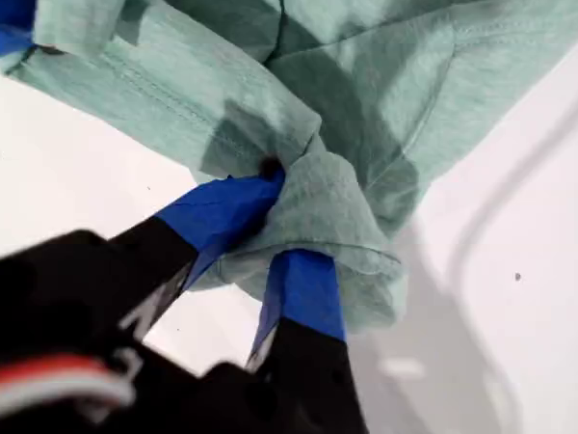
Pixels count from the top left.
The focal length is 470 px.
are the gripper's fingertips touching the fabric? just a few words yes, they are
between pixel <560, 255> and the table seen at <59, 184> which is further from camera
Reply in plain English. From the camera's viewpoint, the farther of pixel <560, 255> and the table seen at <59, 184> is the table seen at <59, 184>.
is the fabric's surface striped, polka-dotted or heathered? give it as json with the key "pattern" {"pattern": "heathered"}
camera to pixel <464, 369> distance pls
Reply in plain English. The camera's distance to pixel <464, 369> comes out to 23.5 centimeters.
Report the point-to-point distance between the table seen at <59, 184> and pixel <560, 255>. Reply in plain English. The distance from the table seen at <59, 184> to pixel <560, 255> is 29.3 centimeters.
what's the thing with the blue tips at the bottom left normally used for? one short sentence it's a gripper, used for grabbing and holding things.
